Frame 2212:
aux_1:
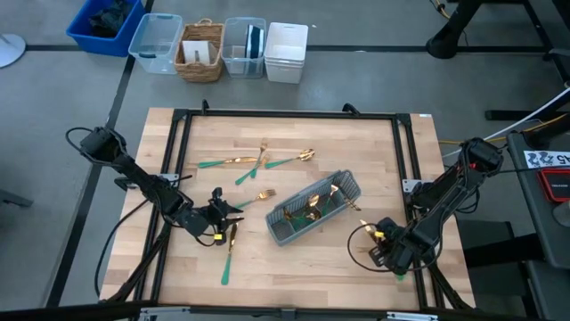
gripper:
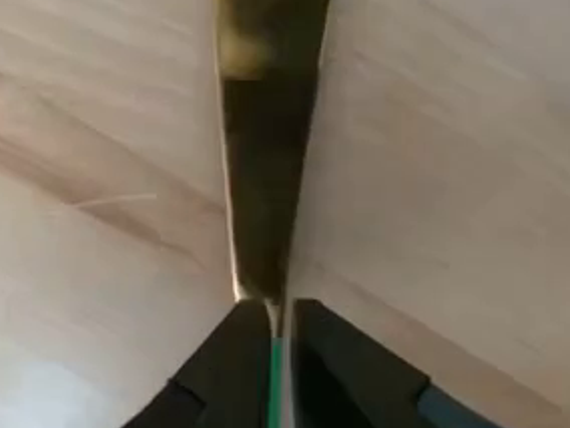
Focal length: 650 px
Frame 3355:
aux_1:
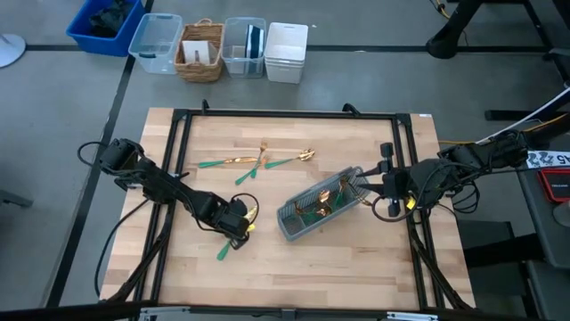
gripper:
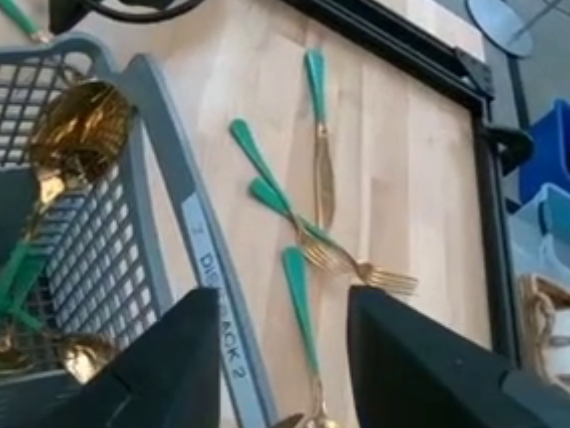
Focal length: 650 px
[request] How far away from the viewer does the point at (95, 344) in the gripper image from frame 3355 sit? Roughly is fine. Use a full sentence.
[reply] The point at (95, 344) in the gripper image from frame 3355 lies at roughly 30 cm from the camera.
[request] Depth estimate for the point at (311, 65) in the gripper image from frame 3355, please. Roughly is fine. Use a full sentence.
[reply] Seen from the camera, the point at (311, 65) in the gripper image from frame 3355 lies at a depth of 70 cm.
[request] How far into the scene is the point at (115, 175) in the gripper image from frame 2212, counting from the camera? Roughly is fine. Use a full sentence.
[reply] Along the camera's viewing axis, the point at (115, 175) in the gripper image from frame 2212 is 10 cm out.
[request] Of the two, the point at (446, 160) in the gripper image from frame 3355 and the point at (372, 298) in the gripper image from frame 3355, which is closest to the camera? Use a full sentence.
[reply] Between the point at (446, 160) in the gripper image from frame 3355 and the point at (372, 298) in the gripper image from frame 3355, the one closer to the camera is the point at (372, 298) in the gripper image from frame 3355.
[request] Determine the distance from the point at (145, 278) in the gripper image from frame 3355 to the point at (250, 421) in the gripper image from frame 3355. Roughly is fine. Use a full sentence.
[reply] The point at (250, 421) in the gripper image from frame 3355 lies at a distance from the point at (145, 278) in the gripper image from frame 3355 of about 9 cm.
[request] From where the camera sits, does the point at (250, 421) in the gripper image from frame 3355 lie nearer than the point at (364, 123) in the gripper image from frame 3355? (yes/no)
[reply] Yes.
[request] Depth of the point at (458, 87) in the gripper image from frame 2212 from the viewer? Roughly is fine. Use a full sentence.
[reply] The distance between the lens and the point at (458, 87) in the gripper image from frame 2212 is 10 cm.
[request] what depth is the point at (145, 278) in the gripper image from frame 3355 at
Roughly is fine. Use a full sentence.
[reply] Relative to the camera, the point at (145, 278) in the gripper image from frame 3355 sits at a depth of 30 cm.
